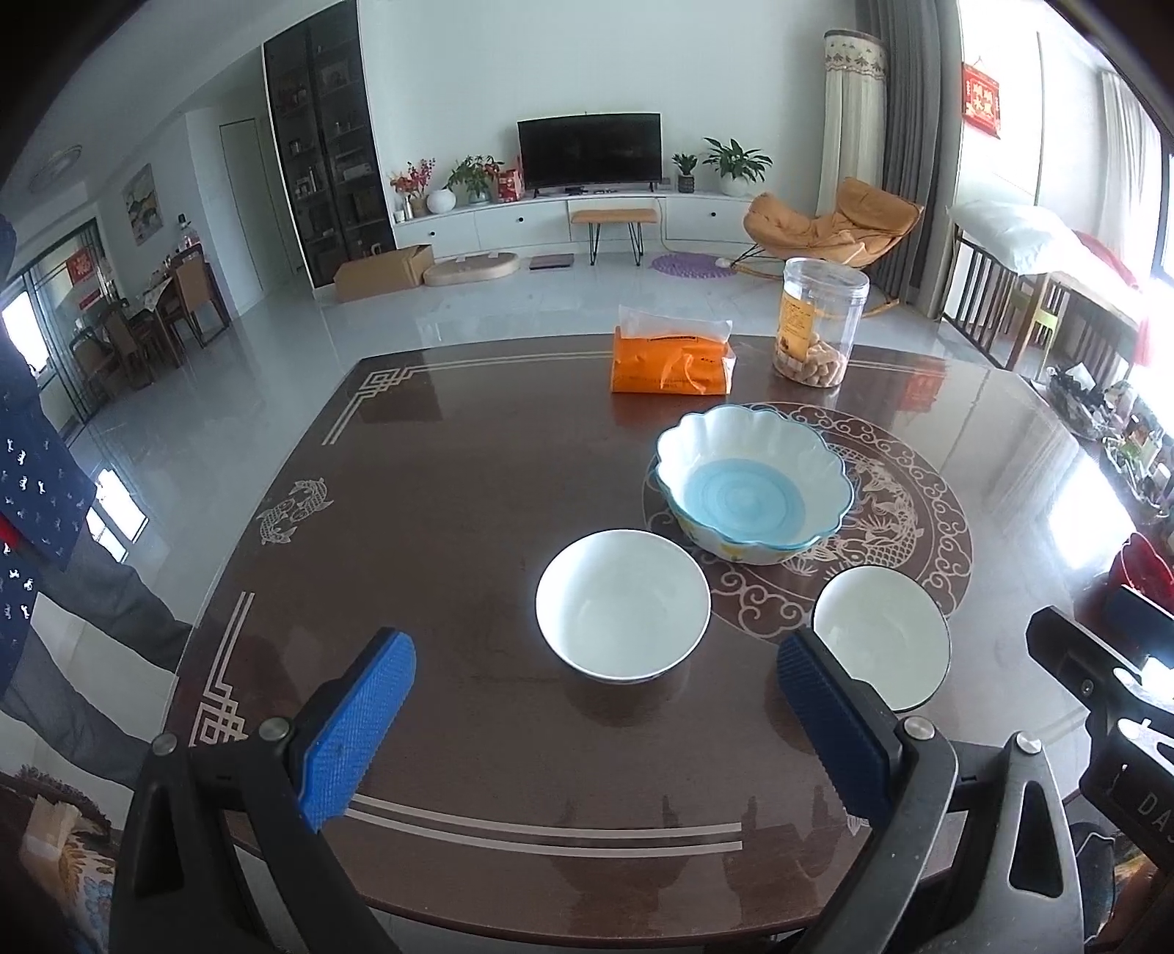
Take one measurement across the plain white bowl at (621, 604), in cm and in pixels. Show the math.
Actual size ~ 10.8 cm
Edges: (579, 540), (667, 669)
Size in pixels = sqrt((667 - 579)**2 + (669 - 540)**2) = 156 px
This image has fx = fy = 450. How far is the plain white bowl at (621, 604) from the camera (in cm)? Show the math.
Depth = focal length * actual size / size in pixels = 450 * 10.8 / 156 = 31.2 cm
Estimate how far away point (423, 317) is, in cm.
211.6
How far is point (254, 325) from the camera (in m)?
2.712
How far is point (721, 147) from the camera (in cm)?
202.7
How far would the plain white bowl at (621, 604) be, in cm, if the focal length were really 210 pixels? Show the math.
Depth = focal length * actual size / size in pixels = 210 * 10.8 / 156 = 14.5 cm
